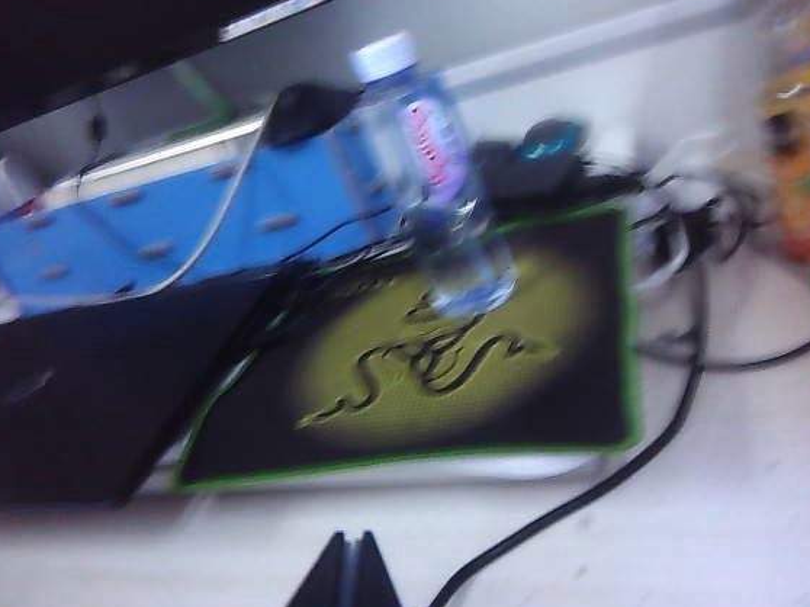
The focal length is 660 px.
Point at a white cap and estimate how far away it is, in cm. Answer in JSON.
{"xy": [391, 54], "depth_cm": 38.1}
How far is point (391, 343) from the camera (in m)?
0.450
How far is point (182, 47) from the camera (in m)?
0.679
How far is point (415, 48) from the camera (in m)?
0.725
